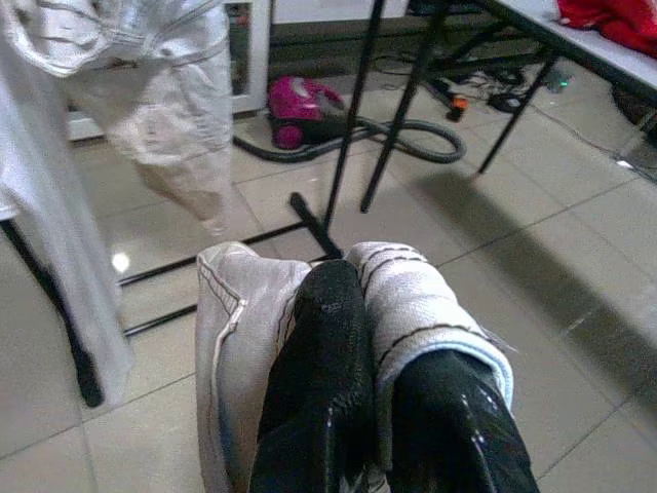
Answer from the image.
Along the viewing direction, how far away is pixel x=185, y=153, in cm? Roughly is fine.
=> 57 cm
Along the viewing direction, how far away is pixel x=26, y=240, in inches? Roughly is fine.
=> 26 in
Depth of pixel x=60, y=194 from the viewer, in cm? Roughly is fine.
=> 51 cm
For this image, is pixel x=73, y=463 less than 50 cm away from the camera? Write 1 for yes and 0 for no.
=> 0
